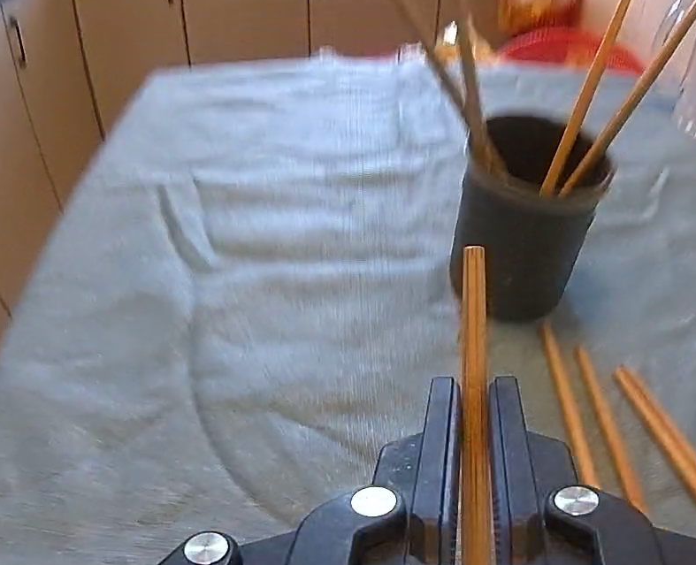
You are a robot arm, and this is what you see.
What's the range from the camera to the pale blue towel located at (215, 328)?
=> Around 322 mm.
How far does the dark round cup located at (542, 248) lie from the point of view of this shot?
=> I'd estimate 271 mm.
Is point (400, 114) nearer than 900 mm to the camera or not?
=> yes
